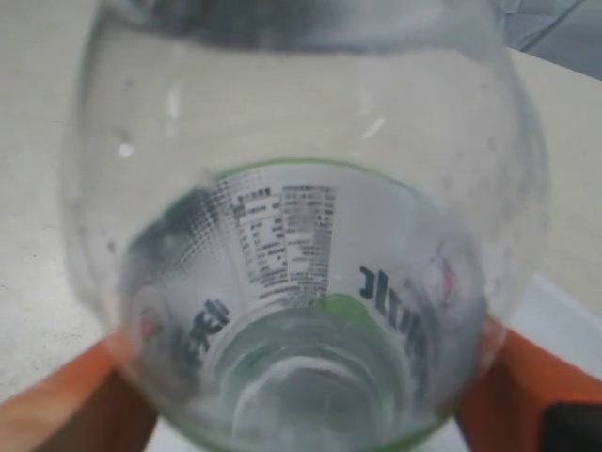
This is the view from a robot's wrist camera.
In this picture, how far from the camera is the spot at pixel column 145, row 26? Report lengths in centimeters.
43.5 centimeters
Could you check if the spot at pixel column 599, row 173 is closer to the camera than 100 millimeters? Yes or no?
no
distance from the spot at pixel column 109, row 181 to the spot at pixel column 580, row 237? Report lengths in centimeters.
29.2 centimeters
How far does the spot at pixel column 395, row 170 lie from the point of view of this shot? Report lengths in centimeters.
31.3 centimeters
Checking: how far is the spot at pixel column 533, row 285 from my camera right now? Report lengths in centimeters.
24.4 centimeters
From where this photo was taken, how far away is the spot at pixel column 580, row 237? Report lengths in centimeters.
26.8 centimeters
